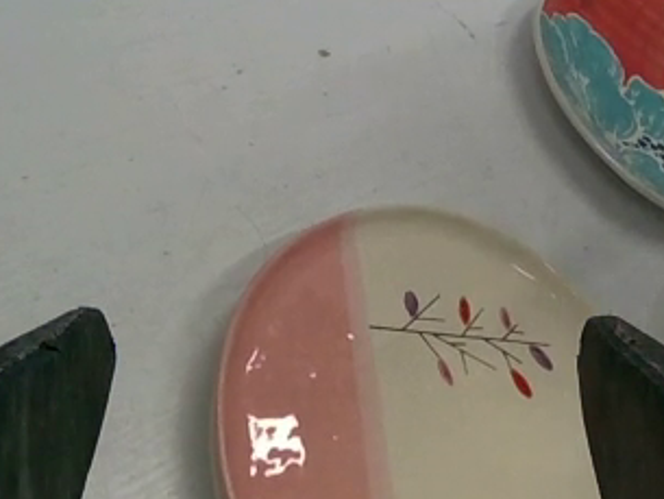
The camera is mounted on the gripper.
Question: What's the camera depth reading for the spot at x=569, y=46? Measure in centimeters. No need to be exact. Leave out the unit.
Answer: 54

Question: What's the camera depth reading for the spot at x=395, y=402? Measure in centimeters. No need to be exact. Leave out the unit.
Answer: 35

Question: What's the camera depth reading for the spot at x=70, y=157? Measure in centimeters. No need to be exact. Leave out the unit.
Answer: 37

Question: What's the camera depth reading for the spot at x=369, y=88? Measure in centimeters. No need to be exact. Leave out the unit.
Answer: 47

